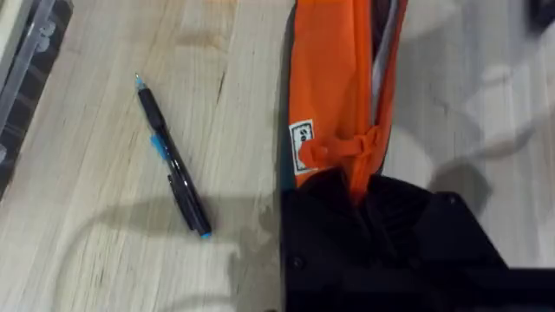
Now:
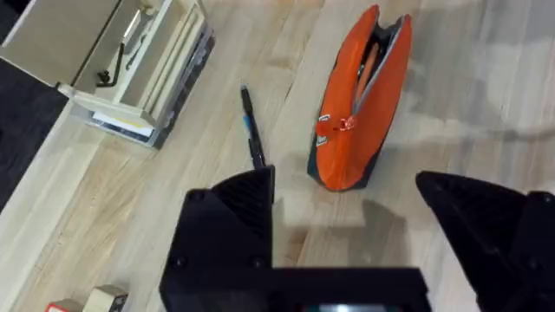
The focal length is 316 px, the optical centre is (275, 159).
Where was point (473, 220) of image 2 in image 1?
on the gripper
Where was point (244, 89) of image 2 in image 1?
[143, 90]
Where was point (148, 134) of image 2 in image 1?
out of view
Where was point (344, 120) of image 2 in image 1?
[362, 139]
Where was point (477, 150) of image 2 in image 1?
[490, 141]
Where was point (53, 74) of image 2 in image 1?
out of view
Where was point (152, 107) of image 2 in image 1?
out of view
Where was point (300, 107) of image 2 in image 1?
[244, 108]
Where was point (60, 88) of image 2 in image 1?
out of view
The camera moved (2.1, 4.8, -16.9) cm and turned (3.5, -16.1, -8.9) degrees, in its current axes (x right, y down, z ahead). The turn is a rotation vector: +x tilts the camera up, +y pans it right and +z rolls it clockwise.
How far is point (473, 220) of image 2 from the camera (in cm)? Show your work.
In image 1: it moves with the camera, so can't triangulate
Depth ≈ 14.8 cm
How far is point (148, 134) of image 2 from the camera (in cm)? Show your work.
In image 1: out of view, so can't triangulate
Depth ≈ 40.8 cm
